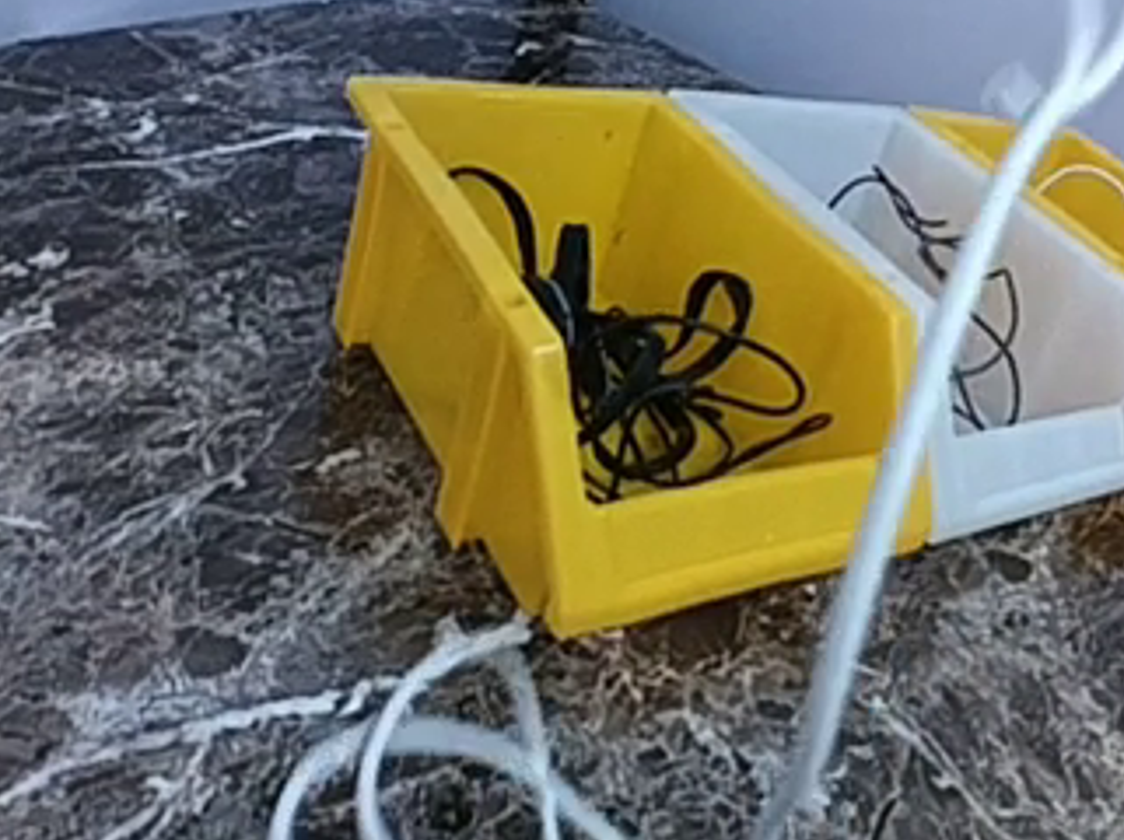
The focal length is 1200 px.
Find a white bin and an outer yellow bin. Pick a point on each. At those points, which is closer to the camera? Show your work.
White bin: pixel (1087, 439), depth ≈ 38.1 cm
Outer yellow bin: pixel (730, 551), depth ≈ 28.8 cm
Depths: 28.8 < 38.1
Closer: outer yellow bin
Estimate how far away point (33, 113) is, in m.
0.421
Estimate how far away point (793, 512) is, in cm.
30.3
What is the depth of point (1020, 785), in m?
0.295
